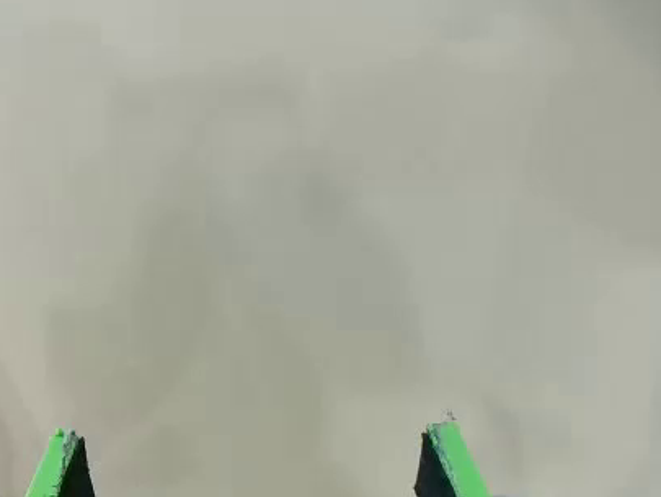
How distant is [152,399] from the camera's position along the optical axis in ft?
0.774

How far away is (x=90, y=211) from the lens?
25.0 cm

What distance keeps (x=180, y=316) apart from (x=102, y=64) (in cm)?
12.9

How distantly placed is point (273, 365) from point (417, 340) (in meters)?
0.060

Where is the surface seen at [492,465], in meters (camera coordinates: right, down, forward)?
(0.070, 0.090, 0.233)

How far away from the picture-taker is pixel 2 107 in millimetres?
259

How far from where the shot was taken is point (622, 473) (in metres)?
0.233

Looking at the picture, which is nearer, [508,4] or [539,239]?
[539,239]

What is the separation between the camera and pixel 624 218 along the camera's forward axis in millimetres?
252

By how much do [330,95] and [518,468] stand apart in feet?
0.595

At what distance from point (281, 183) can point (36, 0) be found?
0.171m

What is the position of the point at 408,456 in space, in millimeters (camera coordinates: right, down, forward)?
(34, 85, 234)

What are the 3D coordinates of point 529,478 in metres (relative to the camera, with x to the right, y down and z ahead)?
(0.088, 0.096, 0.232)

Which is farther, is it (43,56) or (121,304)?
(43,56)

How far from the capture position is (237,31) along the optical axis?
0.265 meters

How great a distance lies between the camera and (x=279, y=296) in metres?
0.244

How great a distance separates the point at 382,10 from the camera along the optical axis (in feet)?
0.880

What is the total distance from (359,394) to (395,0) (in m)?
0.182

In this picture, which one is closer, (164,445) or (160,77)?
(164,445)

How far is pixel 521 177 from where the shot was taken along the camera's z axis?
25.5 cm

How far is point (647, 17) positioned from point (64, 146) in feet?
1.002
